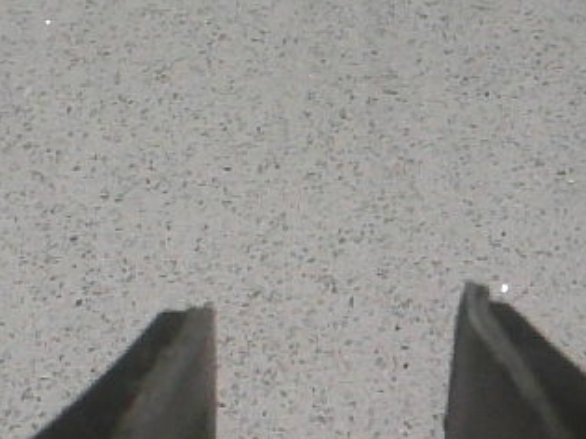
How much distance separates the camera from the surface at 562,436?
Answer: From the viewpoint of this photo, the surface at 562,436 is 8.3 centimeters away.
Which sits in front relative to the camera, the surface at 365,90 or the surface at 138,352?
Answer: Depth-wise, of the surface at 365,90 and the surface at 138,352, the nearer is the surface at 138,352.
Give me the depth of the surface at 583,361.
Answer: In camera coordinates, the surface at 583,361 has a depth of 32.2 centimeters.
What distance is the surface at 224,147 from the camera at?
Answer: The surface at 224,147 appears at a camera distance of 39.1 centimeters.
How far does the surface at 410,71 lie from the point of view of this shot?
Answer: The picture puts the surface at 410,71 at a depth of 40.3 centimeters.
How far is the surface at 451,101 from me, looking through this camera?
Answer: The distance from the camera to the surface at 451,101 comes out to 39.2 centimeters.
